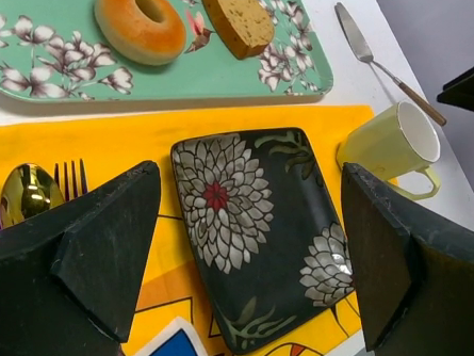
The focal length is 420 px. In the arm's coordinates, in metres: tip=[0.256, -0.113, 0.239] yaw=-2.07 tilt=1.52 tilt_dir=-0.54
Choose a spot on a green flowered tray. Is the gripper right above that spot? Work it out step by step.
Green flowered tray: at (35, 43)
Spot straight below the gripper: (64, 290)
Gap right in the picture ≈ -0.078 m
Gap up in the picture ≈ 0.195 m
Picture right, in the arm's axes = (cos(yaw), sin(yaw)) = (cos(-2.07), sin(-2.07)) = (-0.479, -0.878)
Picture up, in the arm's axes = (-sin(yaw), cos(yaw)) = (0.878, -0.479)
Move = gap right × picture right + gap up × picture up = -0.078 × (-0.479, -0.878) + 0.195 × (0.878, -0.479) = (0.209, -0.025) m
Target = tip + move = (0.256, -0.113) + (0.209, -0.025) = (0.465, -0.138) m
Distance to move = √(0.209² + (-0.025)²) = 0.210 m
Lined up (within 0.02 m)? 0.210 ≥ 0.02, so no
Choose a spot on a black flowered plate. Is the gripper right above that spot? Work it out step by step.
Black flowered plate: at (261, 219)
Spot straight below the gripper: (64, 290)
Gap right in the picture ≈ 0.170 m
Gap up in the picture ≈ 0.096 m
Picture right, in the arm's axes = (cos(yaw), sin(yaw)) = (cos(-2.07), sin(-2.07)) = (-0.479, -0.878)
Picture up, in the arm's axes = (-sin(yaw), cos(yaw)) = (0.878, -0.479)
Move = gap right × picture right + gap up × picture up = 0.170 × (-0.479, -0.878) + 0.096 × (0.878, -0.479) = (0.003, -0.195) m
Target = tip + move = (0.256, -0.113) + (0.003, -0.195) = (0.259, -0.308) m
Distance to move = √(0.003² + (-0.195)²) = 0.195 m
Lined up (within 0.02 m)? 0.195 ≥ 0.02, so no
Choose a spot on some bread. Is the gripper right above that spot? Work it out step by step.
Bread: at (244, 25)
Spot straight below the gripper: (64, 290)
Gap right in the picture ≈ 0.119 m
Gap up in the picture ≈ 0.328 m
Picture right, in the arm's axes = (cos(yaw), sin(yaw)) = (cos(-2.07), sin(-2.07)) = (-0.479, -0.878)
Picture up, in the arm's axes = (-sin(yaw), cos(yaw)) = (0.878, -0.479)
Move = gap right × picture right + gap up × picture up = 0.119 × (-0.479, -0.878) + 0.328 × (0.878, -0.479) = (0.231, -0.262) m
Target = tip + move = (0.256, -0.113) + (0.231, -0.262) = (0.487, -0.375) m
Distance to move = √(0.231² + (-0.262)²) = 0.349 m
Lined up (within 0.02 m)? 0.349 ≥ 0.02, so no
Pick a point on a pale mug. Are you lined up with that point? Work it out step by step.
Pale mug: at (395, 144)
Spot straight below the gripper: (64, 290)
Gap right in the picture ≈ 0.291 m
Gap up in the picture ≈ 0.187 m
Picture right, in the arm's axes = (cos(yaw), sin(yaw)) = (cos(-2.07), sin(-2.07)) = (-0.479, -0.878)
Picture up, in the arm's axes = (-sin(yaw), cos(yaw)) = (0.878, -0.479)
Move = gap right × picture right + gap up × picture up = 0.291 × (-0.479, -0.878) + 0.187 × (0.878, -0.479) = (0.025, -0.345) m
Target = tip + move = (0.256, -0.113) + (0.025, -0.345) = (0.281, -0.458) m
Distance to move = √(0.025² + (-0.345)²) = 0.346 m
Lined up (within 0.02 m)? 0.346 ≥ 0.02, so no
